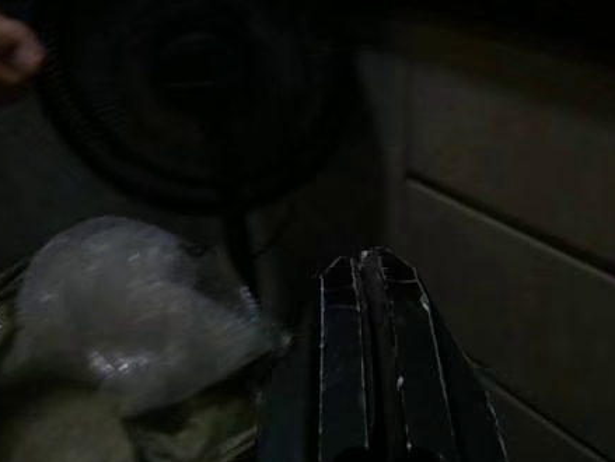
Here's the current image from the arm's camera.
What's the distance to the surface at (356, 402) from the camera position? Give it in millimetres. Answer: 72
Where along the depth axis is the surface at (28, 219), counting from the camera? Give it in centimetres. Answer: 91.4
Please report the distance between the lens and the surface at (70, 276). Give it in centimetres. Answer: 79.1
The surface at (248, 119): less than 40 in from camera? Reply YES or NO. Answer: YES
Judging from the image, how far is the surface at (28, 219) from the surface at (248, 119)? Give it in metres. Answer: 0.486
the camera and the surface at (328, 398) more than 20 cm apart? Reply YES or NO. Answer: NO
